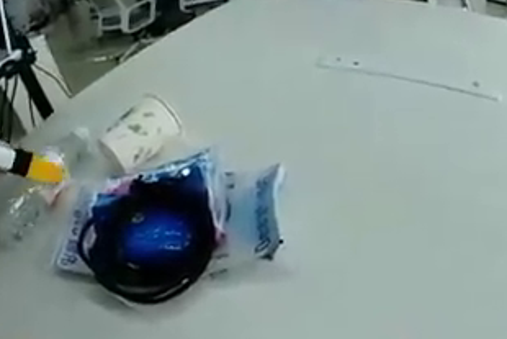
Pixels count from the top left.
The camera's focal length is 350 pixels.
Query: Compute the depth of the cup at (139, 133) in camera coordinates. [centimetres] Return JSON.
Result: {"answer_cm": 35.8}
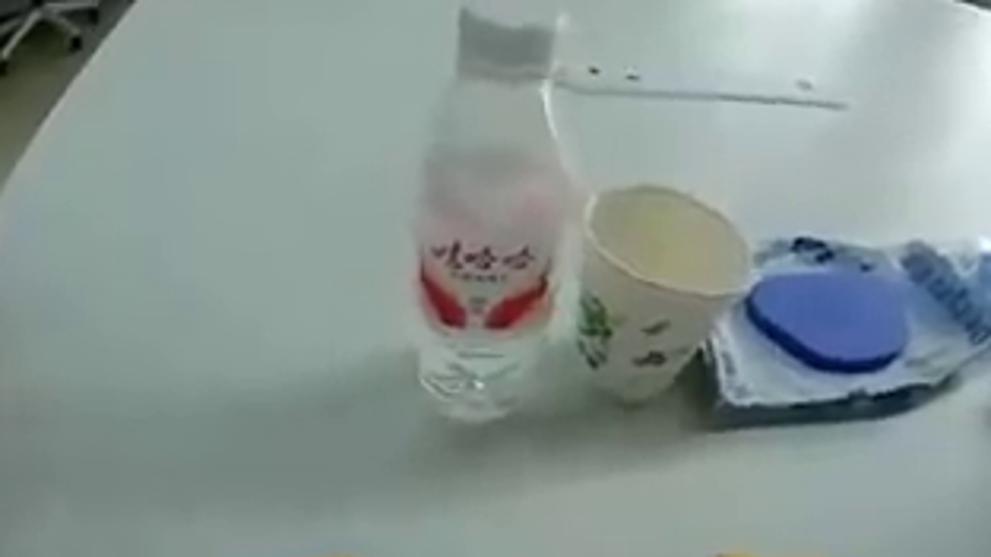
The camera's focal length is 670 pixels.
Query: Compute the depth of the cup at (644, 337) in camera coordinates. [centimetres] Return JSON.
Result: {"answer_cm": 26.9}
